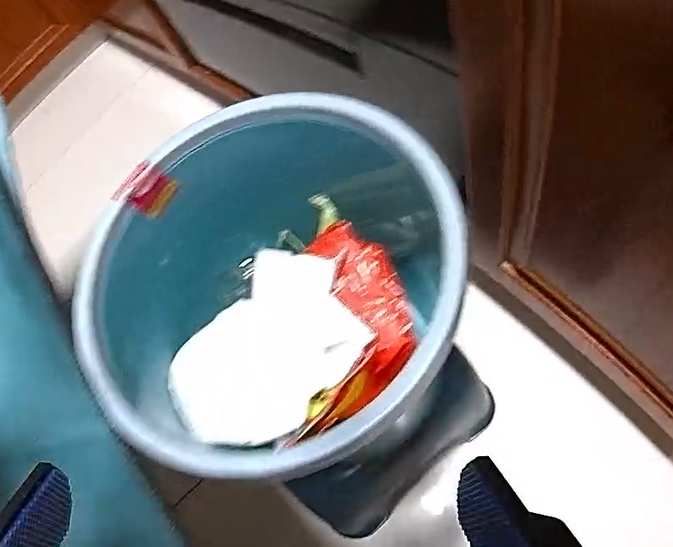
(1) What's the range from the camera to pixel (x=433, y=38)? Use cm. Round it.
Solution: Estimated at 35 cm.
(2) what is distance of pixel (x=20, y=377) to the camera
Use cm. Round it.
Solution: 23 cm, roughly.
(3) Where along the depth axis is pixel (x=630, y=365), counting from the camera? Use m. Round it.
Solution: Depth: 0.47 m.
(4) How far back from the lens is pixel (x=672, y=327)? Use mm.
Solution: Looks like 366 mm.
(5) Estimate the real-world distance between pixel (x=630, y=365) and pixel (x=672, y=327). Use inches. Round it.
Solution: Around 5 in, point to point.
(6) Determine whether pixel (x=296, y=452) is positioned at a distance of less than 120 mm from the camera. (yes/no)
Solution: no
